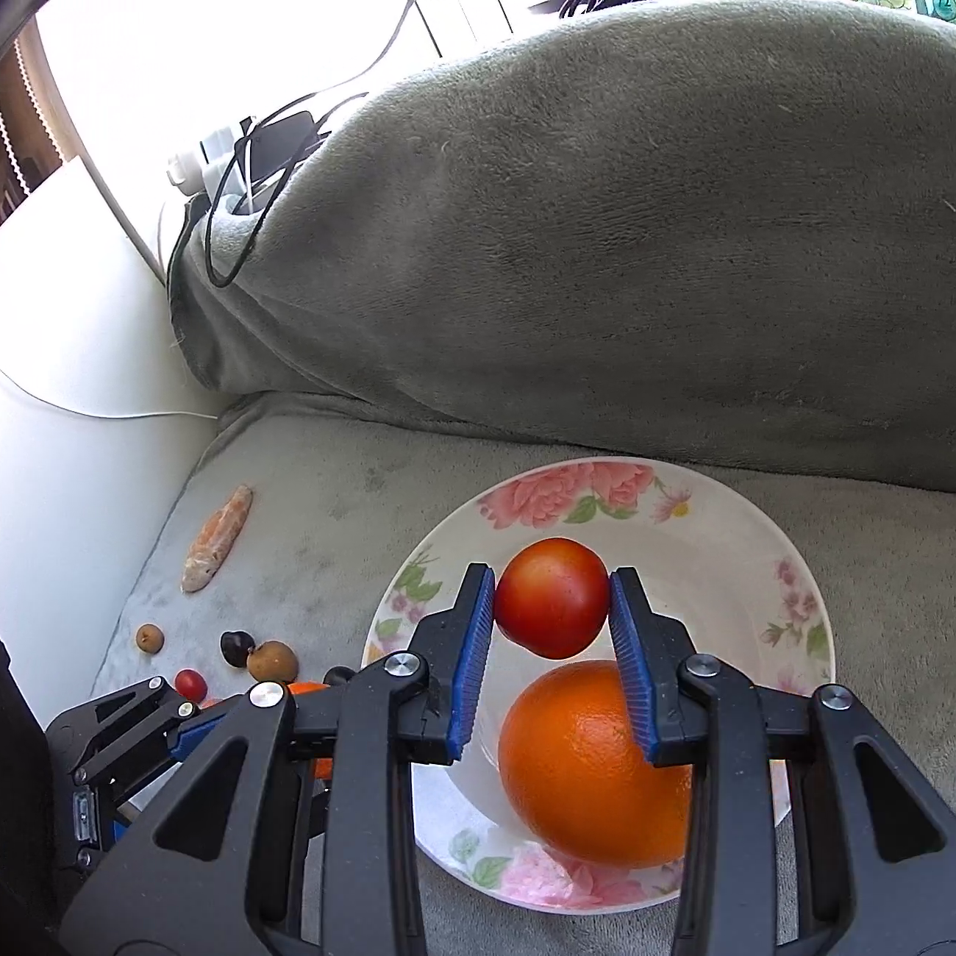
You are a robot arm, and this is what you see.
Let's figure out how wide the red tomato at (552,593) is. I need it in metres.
Something like 0.030 metres.
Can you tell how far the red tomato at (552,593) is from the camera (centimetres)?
Its depth is about 11.1 centimetres.
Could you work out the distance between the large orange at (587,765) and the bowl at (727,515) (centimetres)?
The distance is about 10.6 centimetres.
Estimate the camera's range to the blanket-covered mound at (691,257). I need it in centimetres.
13.0 centimetres or so.
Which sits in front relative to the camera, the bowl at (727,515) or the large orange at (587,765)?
The large orange, I think.
